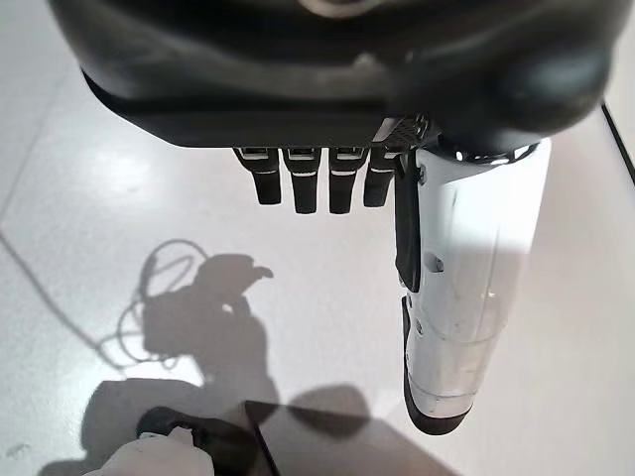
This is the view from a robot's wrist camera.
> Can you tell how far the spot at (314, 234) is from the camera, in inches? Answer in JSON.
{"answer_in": 24.0}
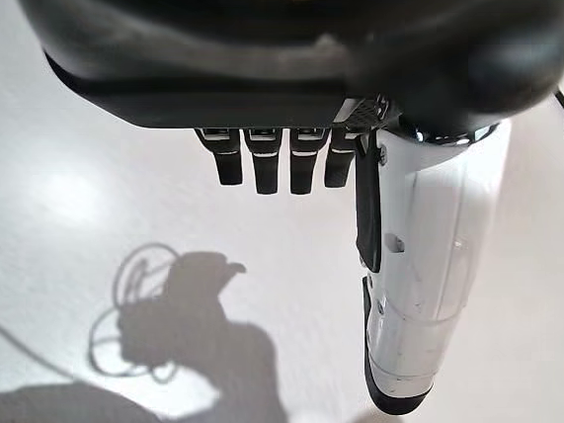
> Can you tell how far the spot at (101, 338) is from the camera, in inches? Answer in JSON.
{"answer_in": 16.6}
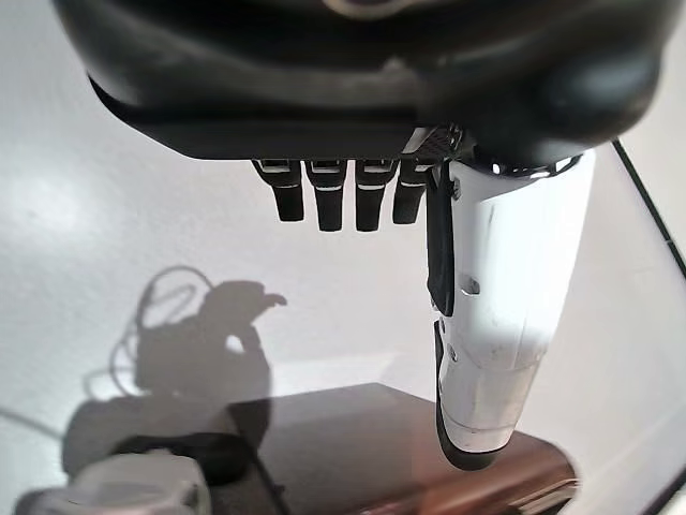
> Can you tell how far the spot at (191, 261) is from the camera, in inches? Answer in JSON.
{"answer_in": 21.7}
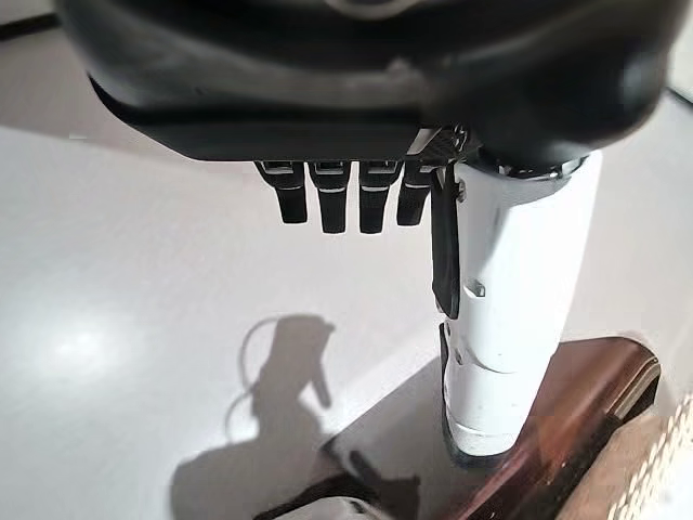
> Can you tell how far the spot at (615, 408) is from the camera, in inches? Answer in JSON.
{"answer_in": 10.9}
